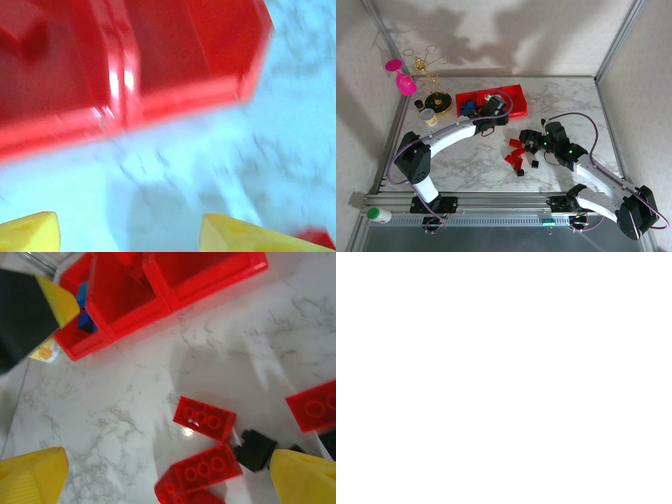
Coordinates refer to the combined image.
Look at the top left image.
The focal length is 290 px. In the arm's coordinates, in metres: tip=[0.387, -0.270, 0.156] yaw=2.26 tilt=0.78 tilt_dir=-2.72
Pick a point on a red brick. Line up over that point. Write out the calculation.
Red brick: pixel (9, 16)
Going straight down, the gripper lands at: (85, 213)
Gap right in the picture ≈ -0.068 m
Gap up in the picture ≈ 0.144 m
Picture right, in the arm's axes = (cos(yaw), sin(yaw)) = (cos(2.26), sin(2.26)) = (-0.636, 0.772)
Picture up, in the arm's axes = (-sin(yaw), cos(yaw)) = (-0.772, -0.636)
Move = gap right * picture right + gap up * picture up = -0.068 * (-0.636, 0.772) + 0.144 * (-0.772, -0.636) = (-0.068, -0.144) m
Goal = tip + move = (0.387, -0.270) + (-0.068, -0.144) = (0.319, -0.414) m
Distance to move = sqrt((-0.068)^2 + (-0.144)^2) = 0.159 m
Lined up to begin with (within 0.02 m)? 0.159 >= 0.02, so no
